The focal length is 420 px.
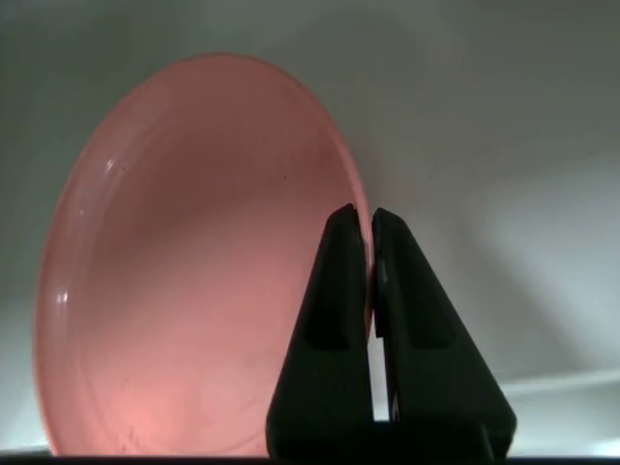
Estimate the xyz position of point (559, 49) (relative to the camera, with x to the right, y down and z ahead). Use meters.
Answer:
(0.118, -0.086, 0.189)

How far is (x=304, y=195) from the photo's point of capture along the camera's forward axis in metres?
0.150

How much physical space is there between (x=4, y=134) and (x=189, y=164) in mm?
262

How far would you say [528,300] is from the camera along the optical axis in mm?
145

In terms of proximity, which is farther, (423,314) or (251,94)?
(251,94)

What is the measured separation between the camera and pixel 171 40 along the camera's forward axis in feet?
1.091

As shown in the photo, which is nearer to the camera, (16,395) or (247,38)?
(16,395)

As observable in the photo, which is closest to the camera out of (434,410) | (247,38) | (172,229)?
(434,410)

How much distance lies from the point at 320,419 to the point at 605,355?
0.113 m

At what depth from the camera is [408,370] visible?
75 mm

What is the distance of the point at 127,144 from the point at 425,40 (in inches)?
6.44

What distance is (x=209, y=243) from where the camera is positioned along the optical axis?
175 millimetres

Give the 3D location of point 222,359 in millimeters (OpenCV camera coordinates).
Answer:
(-34, 50, 165)

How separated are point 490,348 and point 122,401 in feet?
0.484

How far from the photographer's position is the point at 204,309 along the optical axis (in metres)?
0.173

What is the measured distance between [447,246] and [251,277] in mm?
79

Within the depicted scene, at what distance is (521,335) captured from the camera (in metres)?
0.141

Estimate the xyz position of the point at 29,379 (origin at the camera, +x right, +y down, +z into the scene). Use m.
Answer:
(-0.142, 0.075, 0.221)

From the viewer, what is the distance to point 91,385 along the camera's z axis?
0.600 feet

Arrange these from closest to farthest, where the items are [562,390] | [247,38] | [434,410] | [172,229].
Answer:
[434,410]
[562,390]
[172,229]
[247,38]

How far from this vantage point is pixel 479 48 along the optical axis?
8.25 inches

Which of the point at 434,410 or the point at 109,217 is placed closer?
the point at 434,410
